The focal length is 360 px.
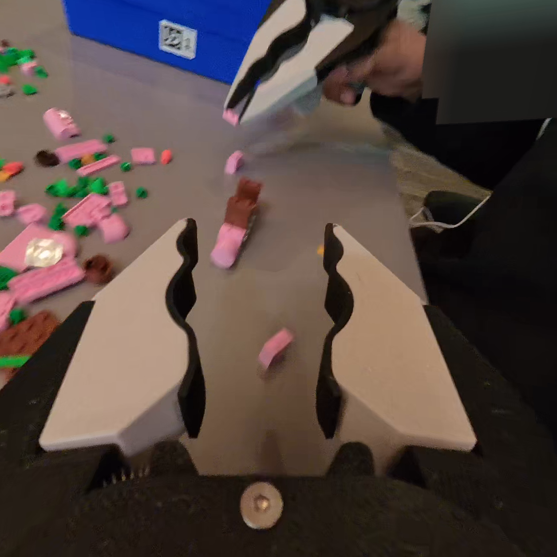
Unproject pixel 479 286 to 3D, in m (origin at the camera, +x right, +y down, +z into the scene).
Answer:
(0.141, 0.004, 0.259)

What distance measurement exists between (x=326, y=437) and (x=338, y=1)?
29.1 cm

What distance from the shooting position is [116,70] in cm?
37.7

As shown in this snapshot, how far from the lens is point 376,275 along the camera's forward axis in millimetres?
104

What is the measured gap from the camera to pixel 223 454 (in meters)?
0.170

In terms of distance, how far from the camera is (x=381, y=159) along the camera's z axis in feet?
1.333

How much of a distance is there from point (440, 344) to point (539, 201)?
230mm

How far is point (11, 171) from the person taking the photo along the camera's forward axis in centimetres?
23.8

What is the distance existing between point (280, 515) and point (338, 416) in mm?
27

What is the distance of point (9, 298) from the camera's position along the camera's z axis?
0.182 m

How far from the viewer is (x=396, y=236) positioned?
12.51 inches

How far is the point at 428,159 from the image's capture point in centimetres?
174.8

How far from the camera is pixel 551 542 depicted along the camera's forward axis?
5.3 cm

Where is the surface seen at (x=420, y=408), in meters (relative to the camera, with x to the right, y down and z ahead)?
(0.026, 0.024, 0.070)

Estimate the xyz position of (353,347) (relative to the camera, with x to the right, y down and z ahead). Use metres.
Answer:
(0.016, 0.015, 0.082)

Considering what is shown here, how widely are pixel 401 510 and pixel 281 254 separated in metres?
0.219
